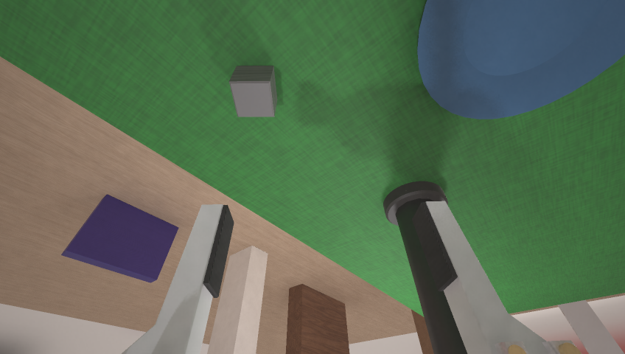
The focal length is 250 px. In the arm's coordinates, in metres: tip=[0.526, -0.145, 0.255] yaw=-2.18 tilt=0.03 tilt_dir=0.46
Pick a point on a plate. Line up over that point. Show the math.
Plate: pixel (515, 51)
Where the gripper would land: (316, 56)
Gap right in the picture ~ 0.182 m
Gap up in the picture ~ 0.007 m
Picture right, in the arm's axes = (cos(yaw), sin(yaw)) = (cos(-2.18), sin(-2.18)) = (-0.572, -0.820)
Picture up, in the arm's axes = (-sin(yaw), cos(yaw)) = (0.820, -0.572)
Move = gap right * picture right + gap up * picture up = 0.182 * (-0.572, -0.820) + 0.007 * (0.820, -0.572) = (-0.098, -0.153) m
New position = tip + move = (0.526, -0.145) + (-0.098, -0.153) = (0.428, -0.298) m
Length of the move = sqrt((-0.098)**2 + (-0.153)**2) = 0.182 m
Lined up already (within 0.02 m)? 0.182 >= 0.02, so no
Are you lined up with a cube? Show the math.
Cube: pixel (254, 91)
Where the gripper would land: (316, 56)
Gap right in the picture ~ -0.055 m
Gap up in the picture ~ -0.018 m
Picture right, in the arm's axes = (cos(yaw), sin(yaw)) = (cos(-2.18), sin(-2.18)) = (-0.572, -0.820)
Picture up, in the arm's axes = (-sin(yaw), cos(yaw)) = (0.820, -0.572)
Move = gap right * picture right + gap up * picture up = -0.055 * (-0.572, -0.820) + (-0.018) * (0.820, -0.572) = (0.017, 0.055) m
New position = tip + move = (0.526, -0.145) + (0.017, 0.055) = (0.543, -0.090) m
Length of the move = sqrt(0.017**2 + 0.055**2) = 0.058 m
Lined up (within 0.02 m)? 0.058 >= 0.02, so no
